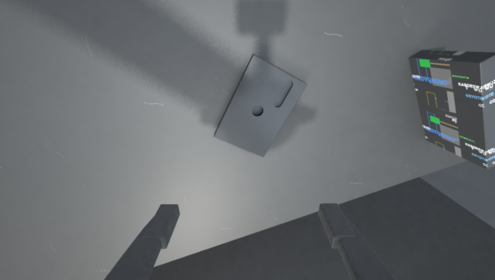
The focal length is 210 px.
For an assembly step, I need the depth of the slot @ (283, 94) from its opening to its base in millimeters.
5
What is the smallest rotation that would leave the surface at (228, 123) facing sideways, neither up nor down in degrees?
90
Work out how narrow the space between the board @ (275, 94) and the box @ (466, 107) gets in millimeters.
145
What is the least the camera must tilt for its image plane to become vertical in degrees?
65
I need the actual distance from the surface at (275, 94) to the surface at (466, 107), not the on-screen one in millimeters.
222
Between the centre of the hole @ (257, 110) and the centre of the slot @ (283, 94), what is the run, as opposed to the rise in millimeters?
40
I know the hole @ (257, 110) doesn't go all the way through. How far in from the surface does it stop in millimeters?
8
